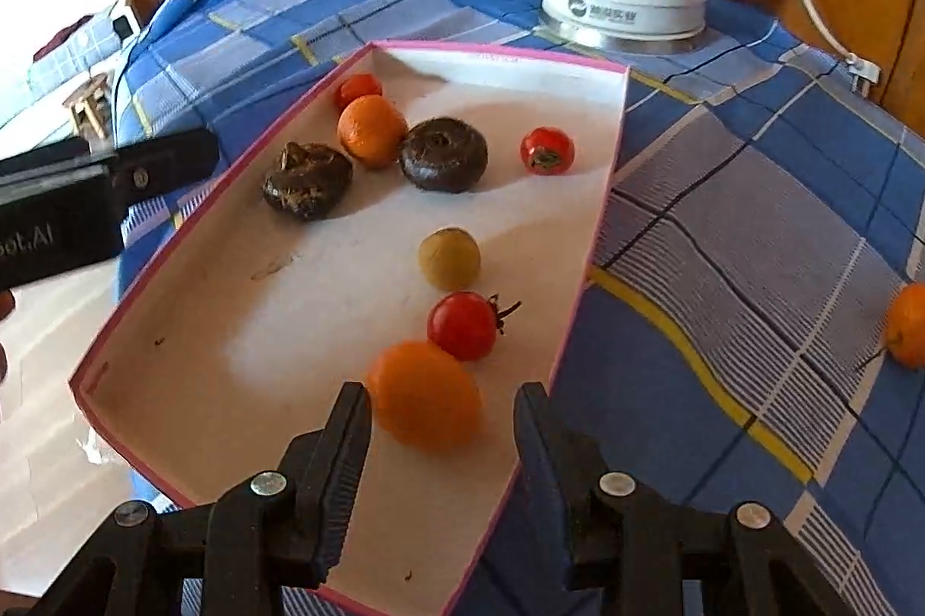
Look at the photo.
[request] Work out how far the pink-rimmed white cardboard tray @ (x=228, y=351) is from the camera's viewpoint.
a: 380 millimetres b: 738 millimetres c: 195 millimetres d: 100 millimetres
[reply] c
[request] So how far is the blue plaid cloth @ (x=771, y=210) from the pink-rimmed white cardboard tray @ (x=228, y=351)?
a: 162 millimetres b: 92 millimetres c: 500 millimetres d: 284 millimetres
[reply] d
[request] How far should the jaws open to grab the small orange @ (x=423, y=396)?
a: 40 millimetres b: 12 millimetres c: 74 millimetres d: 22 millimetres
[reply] a
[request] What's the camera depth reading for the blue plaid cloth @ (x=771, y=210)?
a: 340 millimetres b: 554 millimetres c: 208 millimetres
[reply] c
